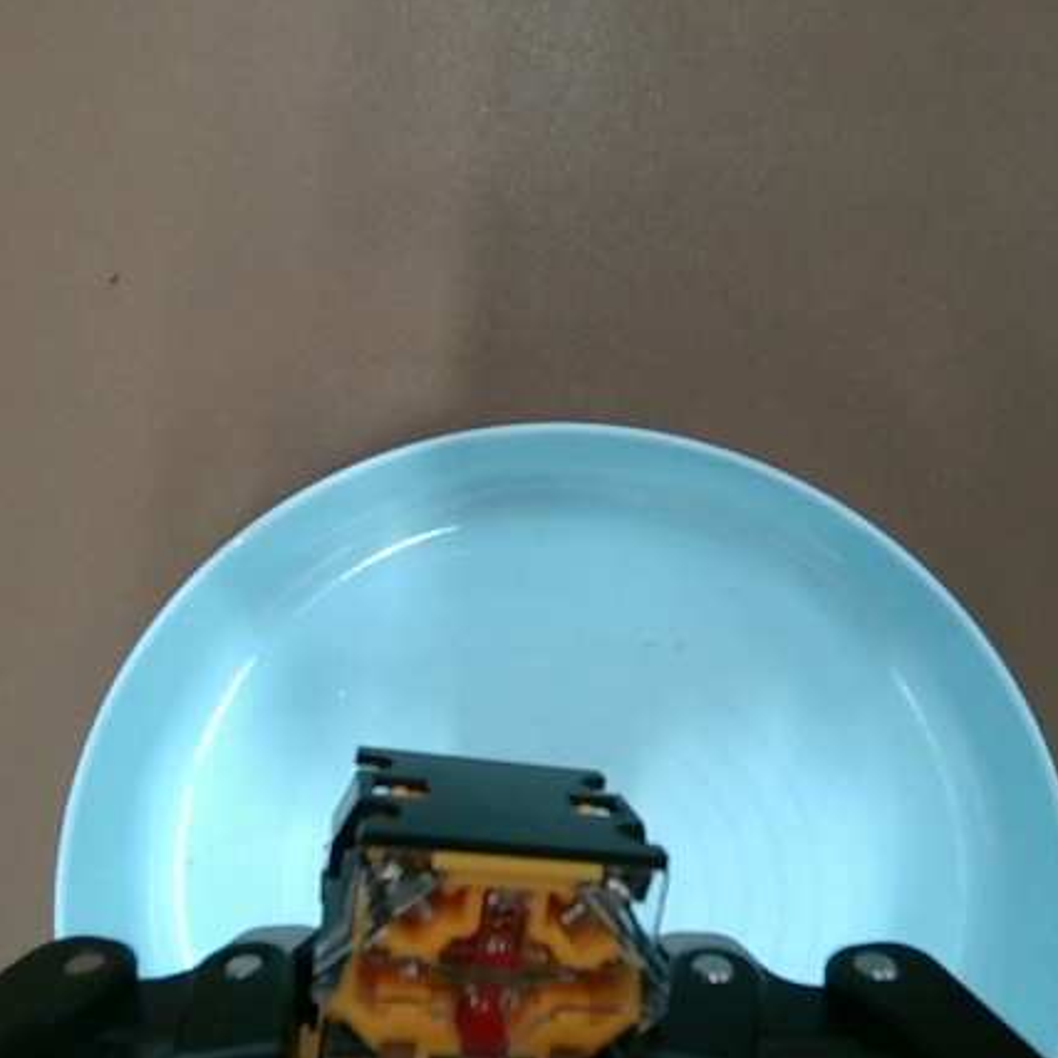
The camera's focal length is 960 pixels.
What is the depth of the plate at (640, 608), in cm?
17.2
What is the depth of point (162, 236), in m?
0.188
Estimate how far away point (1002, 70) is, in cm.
18.2
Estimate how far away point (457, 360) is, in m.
0.188
